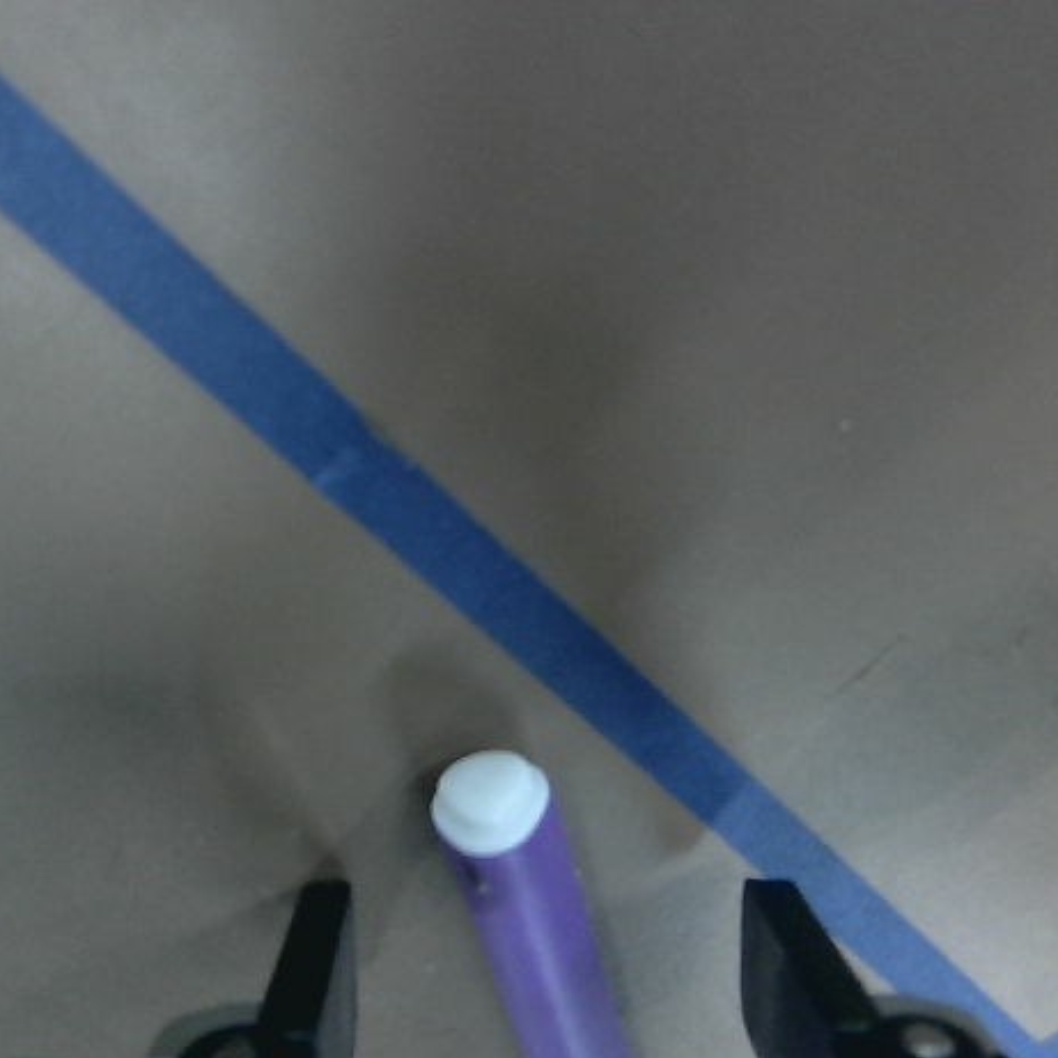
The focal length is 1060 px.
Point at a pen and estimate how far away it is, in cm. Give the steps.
Location: (529, 921)
Opposite edges: (487, 954), (588, 914)
Size in pixels = √((588 - 487)² + (954 - 914)²) = 109 px
True size ≈ 1.4 cm
Distance from the camera = focal length · true size / size in pixels = 1060 · 1.4 / 109 = 13.6 cm
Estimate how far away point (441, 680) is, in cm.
13.5
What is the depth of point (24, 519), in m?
0.12
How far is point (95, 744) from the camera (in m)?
0.13
